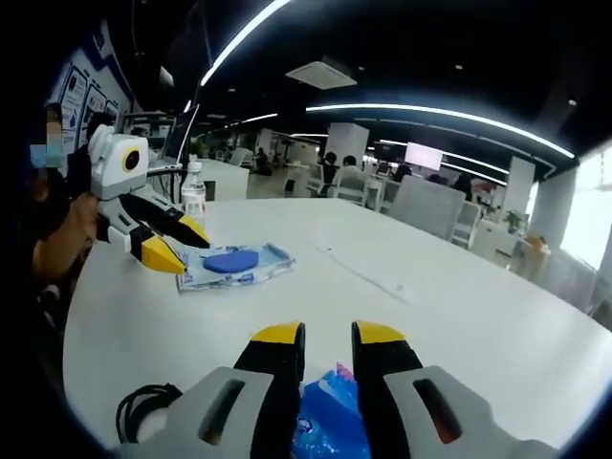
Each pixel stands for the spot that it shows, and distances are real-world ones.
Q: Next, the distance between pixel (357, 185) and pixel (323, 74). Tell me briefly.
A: The estimated distance from pixel (323, 74) to pixel (357, 185) is 201 cm.
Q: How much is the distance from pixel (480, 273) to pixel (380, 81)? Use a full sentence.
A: The real-world distance between pixel (480, 273) and pixel (380, 81) is approximately 364 cm.
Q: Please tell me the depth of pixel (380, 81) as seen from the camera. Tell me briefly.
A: Pixel (380, 81) is at a depth of 277 cm.
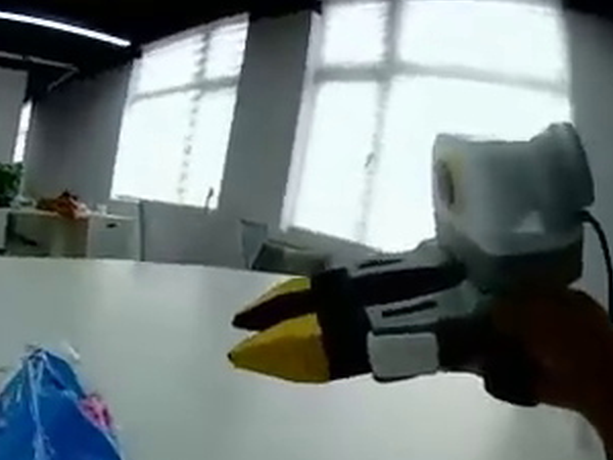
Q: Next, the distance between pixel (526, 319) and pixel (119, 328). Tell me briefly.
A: The estimated distance from pixel (119, 328) to pixel (526, 319) is 45 cm.
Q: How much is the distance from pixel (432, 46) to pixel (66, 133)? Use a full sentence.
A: The real-world distance between pixel (432, 46) and pixel (66, 133) is approximately 425 cm.
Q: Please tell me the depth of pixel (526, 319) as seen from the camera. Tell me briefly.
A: Pixel (526, 319) is at a depth of 19 cm.
